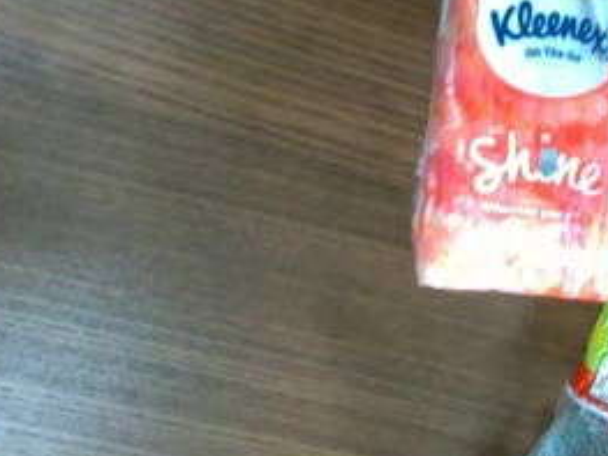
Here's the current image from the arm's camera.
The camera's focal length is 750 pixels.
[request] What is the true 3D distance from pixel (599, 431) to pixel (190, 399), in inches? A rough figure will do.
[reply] 5 in
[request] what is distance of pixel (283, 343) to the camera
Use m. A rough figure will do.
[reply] 0.22 m
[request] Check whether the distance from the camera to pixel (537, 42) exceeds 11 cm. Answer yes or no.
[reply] yes
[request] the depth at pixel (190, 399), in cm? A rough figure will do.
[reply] 23 cm
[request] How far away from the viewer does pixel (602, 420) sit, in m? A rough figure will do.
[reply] 0.20 m
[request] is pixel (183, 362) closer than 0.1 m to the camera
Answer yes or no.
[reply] no
